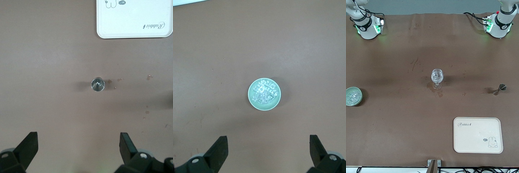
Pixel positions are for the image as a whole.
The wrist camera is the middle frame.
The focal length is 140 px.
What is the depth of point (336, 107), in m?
0.628
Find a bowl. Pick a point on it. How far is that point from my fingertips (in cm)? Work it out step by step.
Where the fingertips would meet: at (268, 137), depth: about 16.4 cm
Bowl: at (250, 97), depth: about 58.3 cm
Ahead = object depth - fingertip depth = 58.3 - 16.4 = 41.9 cm
Right of the fingertips: about -10.3 cm
Down from the fingertips: about -1.8 cm
Straight-line distance = sqrt(ahead^2 + right^2 + down^2) = sqrt(41.9^2 + (-10.3)^2 + (-1.8)^2) = 43.2 cm
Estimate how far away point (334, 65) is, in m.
0.612
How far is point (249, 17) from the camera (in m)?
0.592
